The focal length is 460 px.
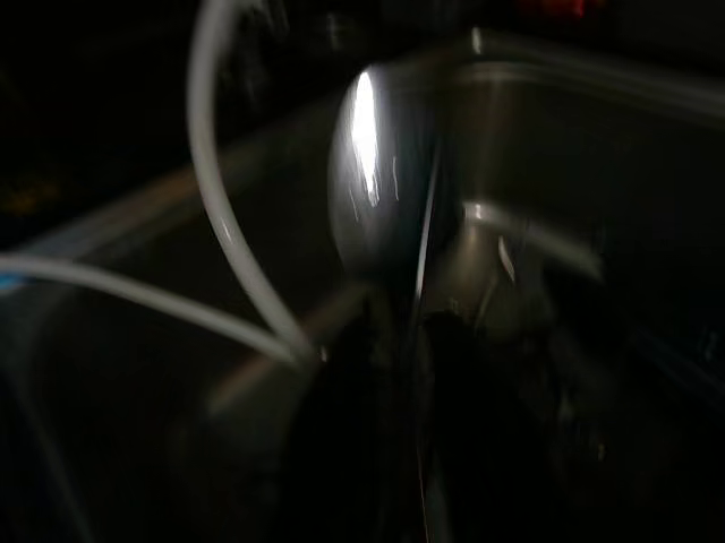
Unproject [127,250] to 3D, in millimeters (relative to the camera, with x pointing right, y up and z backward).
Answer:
(-163, 11, -316)

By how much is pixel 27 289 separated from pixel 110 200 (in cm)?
7.7

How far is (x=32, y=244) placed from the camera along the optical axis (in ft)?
0.951

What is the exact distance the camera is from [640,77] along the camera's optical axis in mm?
416

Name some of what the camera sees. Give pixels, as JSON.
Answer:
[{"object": "spoon", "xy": [366, 170]}]

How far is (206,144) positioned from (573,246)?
1.479ft

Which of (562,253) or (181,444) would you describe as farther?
(562,253)

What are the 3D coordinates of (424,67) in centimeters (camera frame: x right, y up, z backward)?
(6.2, 20.4, -47.0)

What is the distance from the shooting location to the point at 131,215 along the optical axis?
0.320 meters

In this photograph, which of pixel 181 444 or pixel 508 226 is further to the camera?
pixel 508 226

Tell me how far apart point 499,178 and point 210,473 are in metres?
0.435

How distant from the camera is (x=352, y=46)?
1.530 feet

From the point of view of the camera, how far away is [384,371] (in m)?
0.084

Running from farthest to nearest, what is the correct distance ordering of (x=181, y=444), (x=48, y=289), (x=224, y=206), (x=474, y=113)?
1. (x=474, y=113)
2. (x=181, y=444)
3. (x=48, y=289)
4. (x=224, y=206)

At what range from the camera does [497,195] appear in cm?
56.7

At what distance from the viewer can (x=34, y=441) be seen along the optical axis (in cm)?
22.9

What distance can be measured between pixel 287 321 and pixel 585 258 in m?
0.452

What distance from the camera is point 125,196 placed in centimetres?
32.2
